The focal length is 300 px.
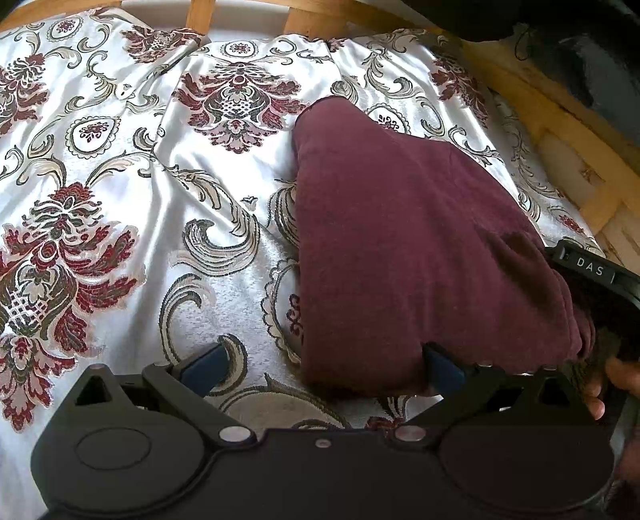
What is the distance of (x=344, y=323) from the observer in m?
0.147

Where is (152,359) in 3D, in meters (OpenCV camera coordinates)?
(-0.090, 0.043, 0.134)

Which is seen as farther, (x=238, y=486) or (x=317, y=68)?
(x=317, y=68)

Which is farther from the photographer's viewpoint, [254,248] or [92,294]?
[254,248]

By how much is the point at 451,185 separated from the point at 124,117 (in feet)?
1.135

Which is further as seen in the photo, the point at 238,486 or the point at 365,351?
the point at 365,351

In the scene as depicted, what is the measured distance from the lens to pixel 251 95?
0.297 m

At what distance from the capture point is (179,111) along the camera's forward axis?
25.5 cm

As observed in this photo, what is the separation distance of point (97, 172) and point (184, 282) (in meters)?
0.155

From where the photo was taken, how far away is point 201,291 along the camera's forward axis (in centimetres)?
16.8

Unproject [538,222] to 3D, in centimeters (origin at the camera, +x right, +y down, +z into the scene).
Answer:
(26.2, -6.8, 29.5)

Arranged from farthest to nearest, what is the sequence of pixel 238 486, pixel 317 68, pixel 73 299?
1. pixel 317 68
2. pixel 73 299
3. pixel 238 486

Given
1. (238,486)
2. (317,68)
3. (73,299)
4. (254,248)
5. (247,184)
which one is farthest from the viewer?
(317,68)

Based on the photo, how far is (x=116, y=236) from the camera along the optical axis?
165 mm

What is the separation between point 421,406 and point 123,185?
271 mm

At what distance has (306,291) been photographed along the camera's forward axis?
0.516 ft

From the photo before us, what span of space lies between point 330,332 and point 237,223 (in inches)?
4.24

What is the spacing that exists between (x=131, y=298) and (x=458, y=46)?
0.654m

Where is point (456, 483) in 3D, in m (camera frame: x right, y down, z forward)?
(0.025, 0.038, 0.042)

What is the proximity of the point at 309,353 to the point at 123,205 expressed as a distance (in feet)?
0.574

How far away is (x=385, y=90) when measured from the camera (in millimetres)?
368

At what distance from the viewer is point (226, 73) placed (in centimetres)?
30.3

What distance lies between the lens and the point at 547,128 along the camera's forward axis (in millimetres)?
366
